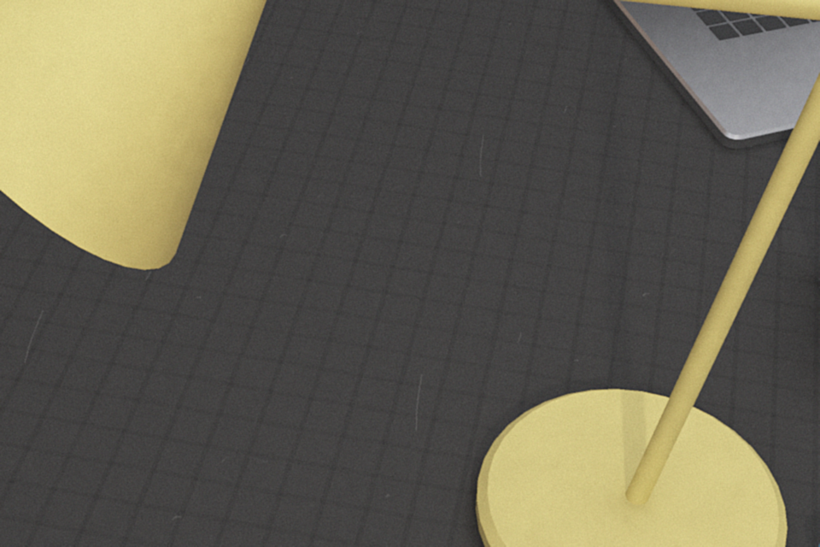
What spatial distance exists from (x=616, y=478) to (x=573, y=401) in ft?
0.183

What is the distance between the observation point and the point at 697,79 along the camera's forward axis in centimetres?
109.5

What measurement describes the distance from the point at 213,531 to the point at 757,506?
0.906ft

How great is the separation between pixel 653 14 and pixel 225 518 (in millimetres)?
527

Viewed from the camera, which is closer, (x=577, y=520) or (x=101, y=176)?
(x=101, y=176)

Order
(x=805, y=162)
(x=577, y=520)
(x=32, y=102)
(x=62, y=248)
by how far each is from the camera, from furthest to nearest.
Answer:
(x=62, y=248) → (x=577, y=520) → (x=805, y=162) → (x=32, y=102)

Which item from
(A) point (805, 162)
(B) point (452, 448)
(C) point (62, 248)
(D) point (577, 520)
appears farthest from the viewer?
(C) point (62, 248)

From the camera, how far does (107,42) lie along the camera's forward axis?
491mm

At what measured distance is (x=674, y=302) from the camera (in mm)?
951

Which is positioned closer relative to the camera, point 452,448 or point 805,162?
point 805,162

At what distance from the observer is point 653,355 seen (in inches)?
36.15

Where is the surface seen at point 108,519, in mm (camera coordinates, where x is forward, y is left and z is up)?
(817, 153, -125)

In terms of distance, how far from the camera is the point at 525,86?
3.613 feet

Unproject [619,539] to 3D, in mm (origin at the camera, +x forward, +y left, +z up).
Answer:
(799, -104, -132)

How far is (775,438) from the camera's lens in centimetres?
87.6

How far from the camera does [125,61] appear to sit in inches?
19.39

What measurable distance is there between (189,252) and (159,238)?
44.2 centimetres

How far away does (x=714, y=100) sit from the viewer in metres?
1.079

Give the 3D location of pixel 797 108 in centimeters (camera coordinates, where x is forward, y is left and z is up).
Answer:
(107.6, -25.9, 11.0)

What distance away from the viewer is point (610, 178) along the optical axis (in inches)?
40.68

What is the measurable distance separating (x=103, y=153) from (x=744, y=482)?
45.2 cm

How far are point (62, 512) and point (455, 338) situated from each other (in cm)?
24.3
